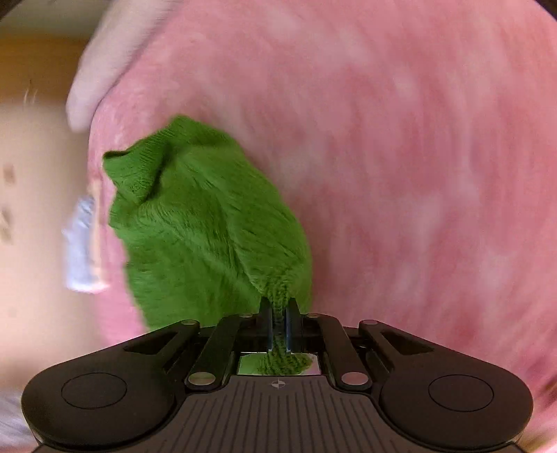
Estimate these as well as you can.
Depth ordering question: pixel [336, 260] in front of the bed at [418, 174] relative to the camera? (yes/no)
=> No.
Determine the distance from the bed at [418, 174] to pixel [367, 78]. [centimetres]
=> 9.0
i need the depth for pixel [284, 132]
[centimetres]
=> 22.2
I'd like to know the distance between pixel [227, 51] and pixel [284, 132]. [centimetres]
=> 16.9
